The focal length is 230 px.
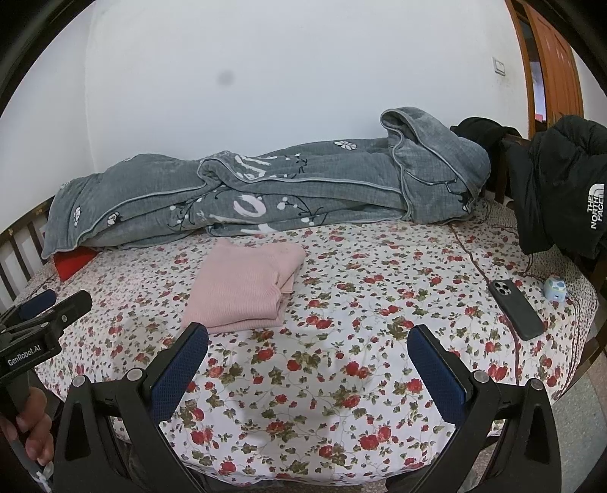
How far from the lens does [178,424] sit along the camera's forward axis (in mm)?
227

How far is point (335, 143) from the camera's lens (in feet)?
2.67

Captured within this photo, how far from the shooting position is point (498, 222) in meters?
0.55

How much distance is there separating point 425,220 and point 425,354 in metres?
0.62

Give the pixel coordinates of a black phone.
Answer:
(516, 309)

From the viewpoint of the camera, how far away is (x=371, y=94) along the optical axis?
0.76 metres

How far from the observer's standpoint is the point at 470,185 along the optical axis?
54.3 centimetres

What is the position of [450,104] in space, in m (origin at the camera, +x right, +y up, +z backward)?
(0.643, 0.692, -0.737)

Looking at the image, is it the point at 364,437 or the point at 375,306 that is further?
the point at 375,306

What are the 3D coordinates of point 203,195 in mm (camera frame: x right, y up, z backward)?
(-324, 195, -659)

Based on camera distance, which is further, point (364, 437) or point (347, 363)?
point (347, 363)

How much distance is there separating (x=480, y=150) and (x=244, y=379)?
0.83 meters

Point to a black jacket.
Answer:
(562, 186)

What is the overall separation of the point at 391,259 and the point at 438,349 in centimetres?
42.1

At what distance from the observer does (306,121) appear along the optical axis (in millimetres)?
822

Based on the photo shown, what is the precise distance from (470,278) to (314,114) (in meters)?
0.80

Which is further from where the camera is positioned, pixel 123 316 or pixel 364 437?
pixel 123 316

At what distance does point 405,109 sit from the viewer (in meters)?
0.59

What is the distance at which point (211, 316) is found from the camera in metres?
0.33
